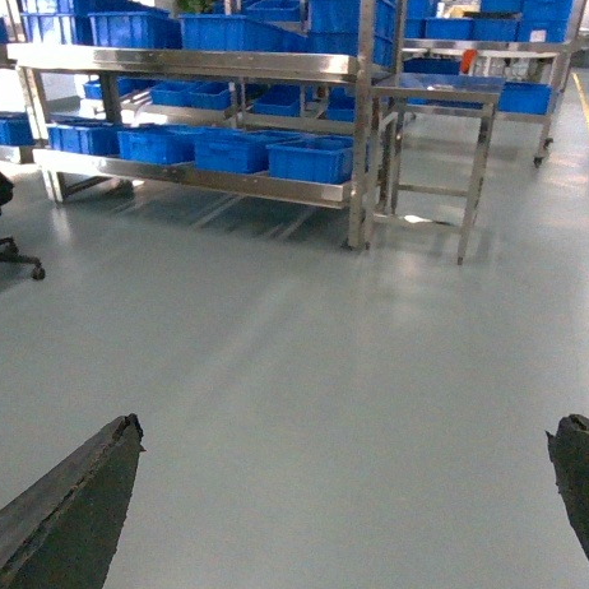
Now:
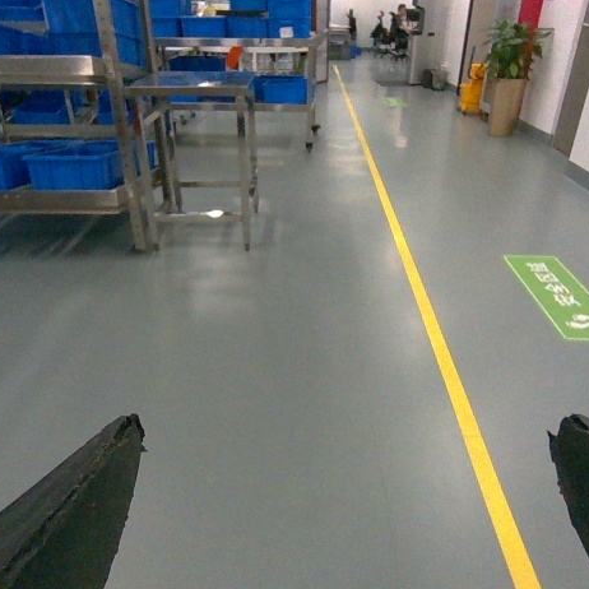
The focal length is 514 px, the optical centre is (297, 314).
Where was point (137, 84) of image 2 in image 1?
[382, 85]
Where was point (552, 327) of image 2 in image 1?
out of view
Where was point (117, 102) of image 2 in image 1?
[361, 101]
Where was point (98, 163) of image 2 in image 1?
[332, 158]
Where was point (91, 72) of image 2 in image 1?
[345, 70]
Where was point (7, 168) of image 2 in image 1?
[250, 155]
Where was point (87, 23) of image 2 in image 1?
[345, 24]
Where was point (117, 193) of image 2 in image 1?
[343, 188]
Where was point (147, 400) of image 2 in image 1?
[344, 397]
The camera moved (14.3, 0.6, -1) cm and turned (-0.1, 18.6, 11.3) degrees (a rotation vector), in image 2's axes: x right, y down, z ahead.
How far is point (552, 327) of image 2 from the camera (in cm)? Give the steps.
Same point in image 1: out of view, so can't triangulate
Estimated depth ~ 200.6 cm
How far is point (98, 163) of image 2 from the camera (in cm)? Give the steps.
Same point in image 1: (332, 158)
Lens distortion: small
With the camera's turn undone = (332, 158) rotated by (0.1, -18.6, -11.3) degrees = (130, 164)
Shift in x = 130 - 98 = 32 px
Pixels from centre = 130 - 297 = -167 px
Depth = (focal length * move right - pixels from centre * move ahead) / shift = (514 * 14.3 - (-167) * (-1)) / 32 = (7350.2 - 167) / 32 = 7183.2 / 32 = 224.5 cm
